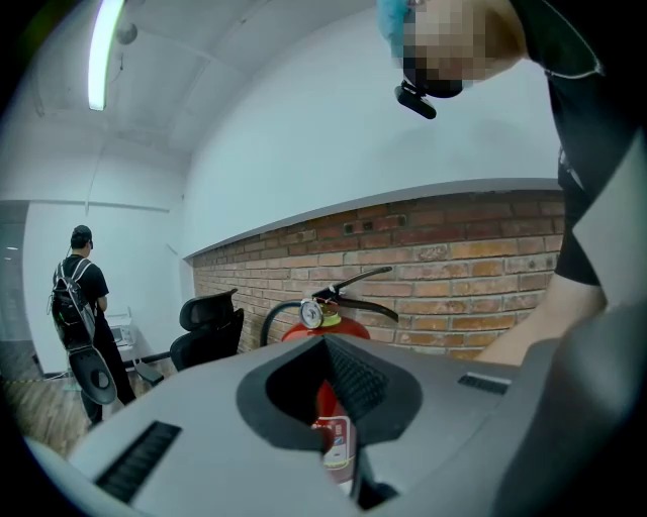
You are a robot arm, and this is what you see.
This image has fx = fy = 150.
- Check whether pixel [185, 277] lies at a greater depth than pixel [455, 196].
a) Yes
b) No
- a)
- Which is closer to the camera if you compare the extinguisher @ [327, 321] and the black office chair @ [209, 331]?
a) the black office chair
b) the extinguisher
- b)
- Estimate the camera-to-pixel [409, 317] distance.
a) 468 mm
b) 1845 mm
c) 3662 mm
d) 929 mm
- a)
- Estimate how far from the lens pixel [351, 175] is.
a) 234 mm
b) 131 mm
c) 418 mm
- c)
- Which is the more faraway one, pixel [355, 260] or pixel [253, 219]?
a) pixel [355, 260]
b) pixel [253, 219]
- b)
